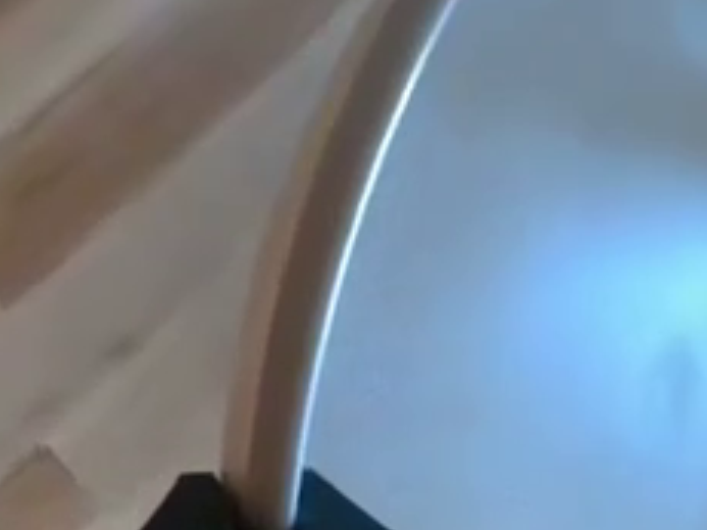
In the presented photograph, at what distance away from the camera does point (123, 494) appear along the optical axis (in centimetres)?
34.9

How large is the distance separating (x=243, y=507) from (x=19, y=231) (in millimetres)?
240

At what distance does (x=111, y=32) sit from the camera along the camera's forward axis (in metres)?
0.32

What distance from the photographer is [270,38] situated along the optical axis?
1.178 ft

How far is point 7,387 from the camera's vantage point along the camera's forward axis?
0.32 m

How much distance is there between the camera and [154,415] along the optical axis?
13.86 inches

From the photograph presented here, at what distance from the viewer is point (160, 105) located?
336 mm

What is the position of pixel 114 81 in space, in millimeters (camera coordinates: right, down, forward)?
(-79, -60, 324)

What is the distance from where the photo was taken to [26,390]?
1.047 feet

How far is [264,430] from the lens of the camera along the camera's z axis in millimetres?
92

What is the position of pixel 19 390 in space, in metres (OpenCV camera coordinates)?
(-0.111, 0.041, 0.318)

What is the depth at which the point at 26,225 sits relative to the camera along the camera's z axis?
12.26 inches

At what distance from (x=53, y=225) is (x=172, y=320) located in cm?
5.8

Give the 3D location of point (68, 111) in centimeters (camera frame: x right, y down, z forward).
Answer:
(-9.2, -5.0, 31.5)
